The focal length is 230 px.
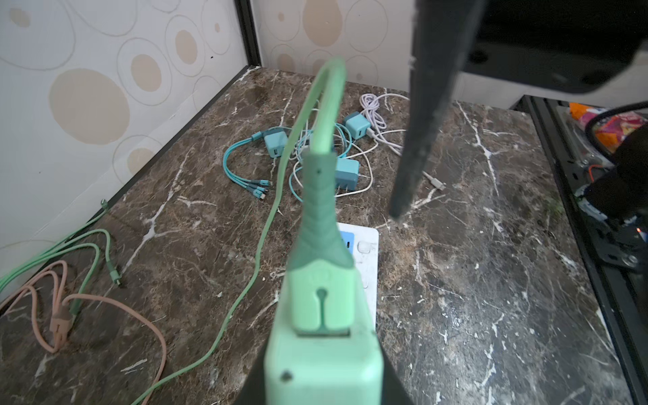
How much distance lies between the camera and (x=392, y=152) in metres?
0.439

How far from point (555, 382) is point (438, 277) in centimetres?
14.1

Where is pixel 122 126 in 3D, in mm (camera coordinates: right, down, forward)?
(-354, -126, 401)

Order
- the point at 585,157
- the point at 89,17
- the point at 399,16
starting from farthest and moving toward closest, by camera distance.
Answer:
the point at 399,16 > the point at 585,157 > the point at 89,17

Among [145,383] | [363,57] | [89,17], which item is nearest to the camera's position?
[145,383]

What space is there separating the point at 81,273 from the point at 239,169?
25.3 cm

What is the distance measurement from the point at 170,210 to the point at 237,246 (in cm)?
13.6

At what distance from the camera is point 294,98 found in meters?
0.542

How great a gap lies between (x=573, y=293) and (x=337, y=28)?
65.7 centimetres

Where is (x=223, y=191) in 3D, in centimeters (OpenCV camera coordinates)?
(-16.5, -1.6, 38.4)

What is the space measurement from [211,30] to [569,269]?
0.792m

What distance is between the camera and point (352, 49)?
596mm

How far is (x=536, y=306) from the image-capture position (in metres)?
0.283

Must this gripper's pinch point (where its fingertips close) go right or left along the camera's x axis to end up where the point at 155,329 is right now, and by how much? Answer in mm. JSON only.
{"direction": "left", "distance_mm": 182}

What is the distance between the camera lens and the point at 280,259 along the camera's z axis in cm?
31.7

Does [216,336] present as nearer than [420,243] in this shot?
Yes

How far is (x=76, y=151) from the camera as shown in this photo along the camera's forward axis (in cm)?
34.9

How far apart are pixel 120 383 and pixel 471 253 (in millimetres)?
450

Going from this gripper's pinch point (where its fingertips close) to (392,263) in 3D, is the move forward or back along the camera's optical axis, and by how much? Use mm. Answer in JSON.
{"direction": "forward", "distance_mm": 219}

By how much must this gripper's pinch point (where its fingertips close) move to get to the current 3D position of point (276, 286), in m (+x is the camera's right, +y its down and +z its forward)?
(-0.059, 0.053, 0.201)

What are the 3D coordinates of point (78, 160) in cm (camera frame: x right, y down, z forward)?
(-38.0, -6.1, 35.2)

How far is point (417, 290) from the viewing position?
294 mm

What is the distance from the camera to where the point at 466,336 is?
0.264m

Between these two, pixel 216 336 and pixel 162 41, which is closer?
pixel 216 336

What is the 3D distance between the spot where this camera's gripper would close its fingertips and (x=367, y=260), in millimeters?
199

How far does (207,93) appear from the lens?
0.562 meters

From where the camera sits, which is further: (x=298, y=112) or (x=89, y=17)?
(x=298, y=112)
